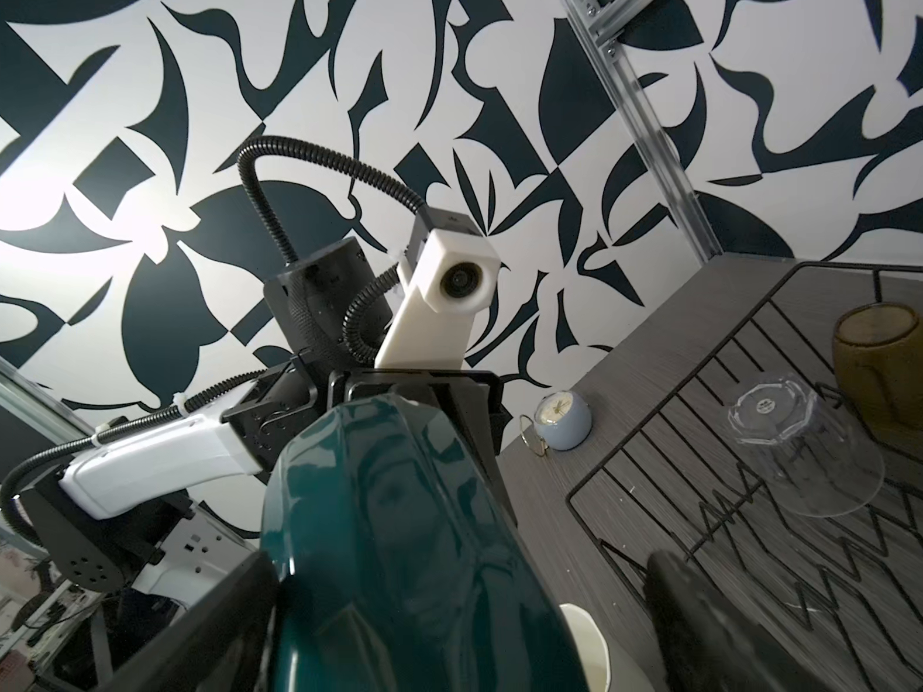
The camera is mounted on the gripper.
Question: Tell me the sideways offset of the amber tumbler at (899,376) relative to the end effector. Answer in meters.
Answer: right by 0.338

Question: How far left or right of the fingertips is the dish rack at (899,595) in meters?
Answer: right by 0.310

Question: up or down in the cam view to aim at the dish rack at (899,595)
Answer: down

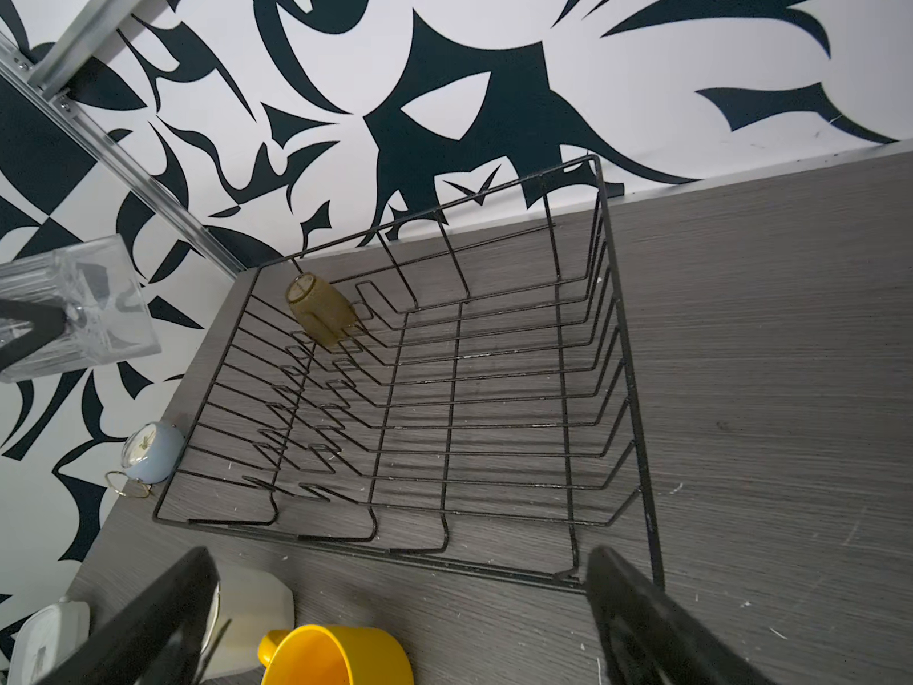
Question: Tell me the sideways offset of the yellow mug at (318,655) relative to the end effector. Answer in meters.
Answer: left by 0.064

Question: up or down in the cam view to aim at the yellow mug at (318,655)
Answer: down

